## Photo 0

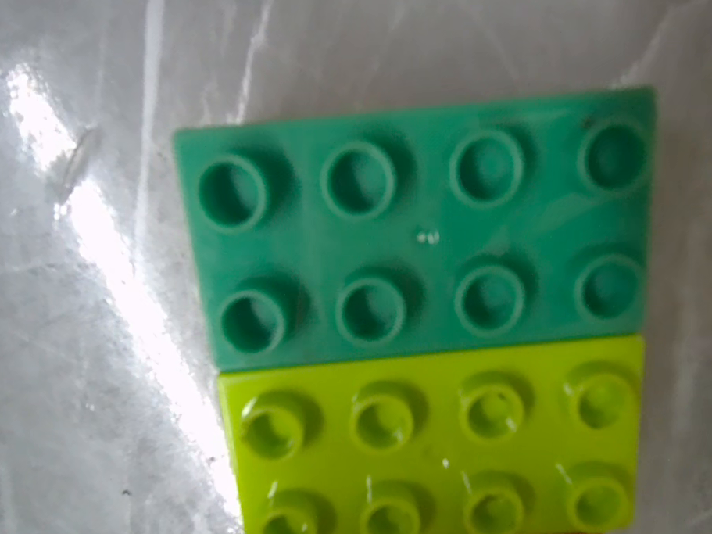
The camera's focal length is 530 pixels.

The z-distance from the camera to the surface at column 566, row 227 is 6.9 centimeters.
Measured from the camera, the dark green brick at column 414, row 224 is 6.9 centimeters away.
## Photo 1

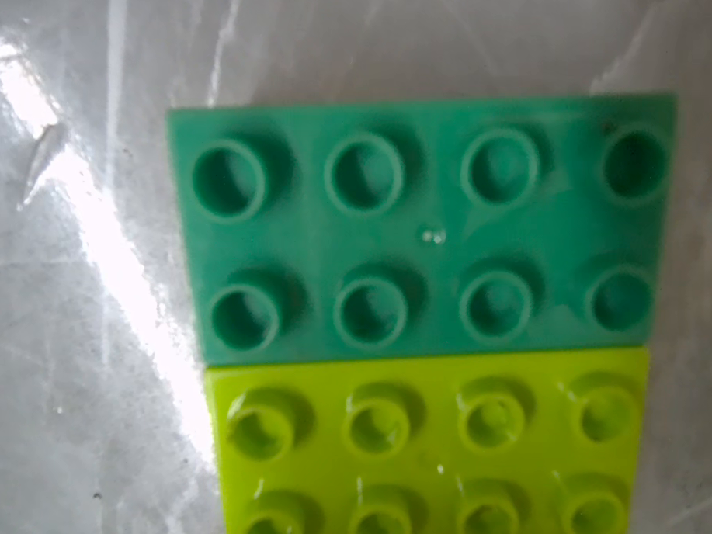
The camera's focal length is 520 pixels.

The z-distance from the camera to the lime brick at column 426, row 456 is 7.1 centimeters.
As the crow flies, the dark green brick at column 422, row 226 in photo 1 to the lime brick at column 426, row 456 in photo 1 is 3.0 centimeters.
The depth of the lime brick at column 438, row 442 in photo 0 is 7.5 centimeters.
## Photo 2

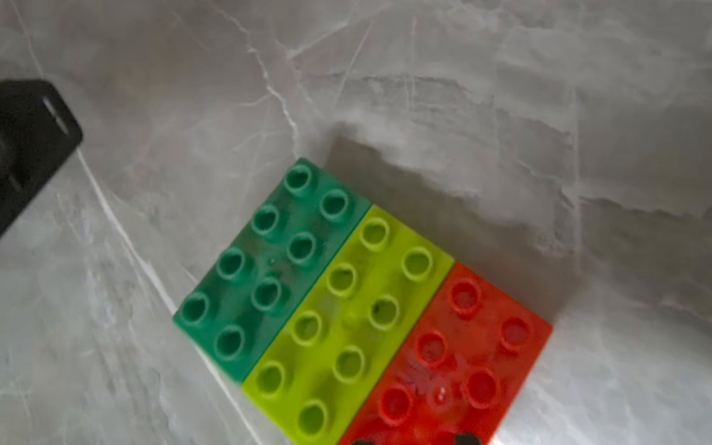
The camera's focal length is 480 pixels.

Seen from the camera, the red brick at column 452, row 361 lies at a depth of 13.3 centimeters.
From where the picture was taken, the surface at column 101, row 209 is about 25.5 centimeters away.
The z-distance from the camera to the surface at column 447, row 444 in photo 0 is 7.5 centimeters.
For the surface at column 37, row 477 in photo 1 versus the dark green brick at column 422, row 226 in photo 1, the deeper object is the surface at column 37, row 477 in photo 1.
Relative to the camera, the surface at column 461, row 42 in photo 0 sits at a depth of 10.4 centimeters.
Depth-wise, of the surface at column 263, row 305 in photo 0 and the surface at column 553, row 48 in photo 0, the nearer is the surface at column 263, row 305 in photo 0.
